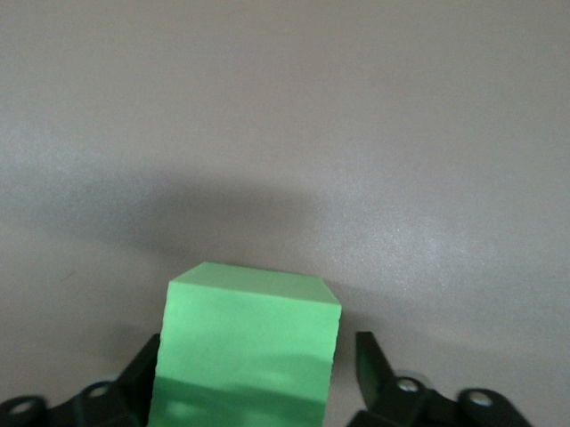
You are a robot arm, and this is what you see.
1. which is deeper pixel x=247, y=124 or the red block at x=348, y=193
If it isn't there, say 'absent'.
absent
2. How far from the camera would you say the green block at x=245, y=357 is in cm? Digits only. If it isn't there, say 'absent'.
11.5
